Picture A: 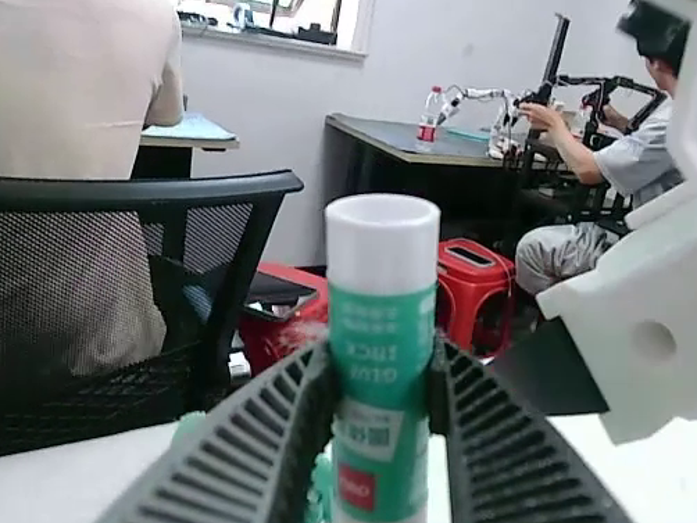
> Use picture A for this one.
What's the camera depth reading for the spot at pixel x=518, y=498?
About 9.3 cm.
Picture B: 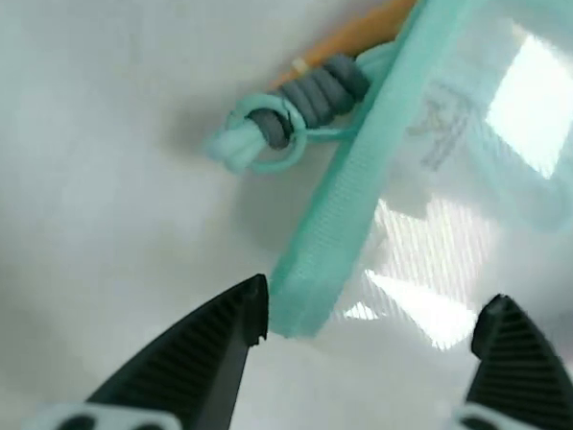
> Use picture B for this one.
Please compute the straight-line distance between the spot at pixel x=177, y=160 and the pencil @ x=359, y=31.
About 8.5 cm.
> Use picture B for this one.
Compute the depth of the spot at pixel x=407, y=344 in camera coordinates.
About 19.8 cm.
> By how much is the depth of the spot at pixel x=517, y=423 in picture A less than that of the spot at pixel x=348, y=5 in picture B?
4.7 cm.
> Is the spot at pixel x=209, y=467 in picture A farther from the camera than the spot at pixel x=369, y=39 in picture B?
Nope.
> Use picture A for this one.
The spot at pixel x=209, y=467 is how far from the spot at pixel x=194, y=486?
About 0.4 cm.
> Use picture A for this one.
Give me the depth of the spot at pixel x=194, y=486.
About 9.2 cm.
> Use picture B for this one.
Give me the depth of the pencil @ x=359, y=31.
About 15.3 cm.
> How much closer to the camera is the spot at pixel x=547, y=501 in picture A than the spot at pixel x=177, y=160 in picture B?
8.5 cm.
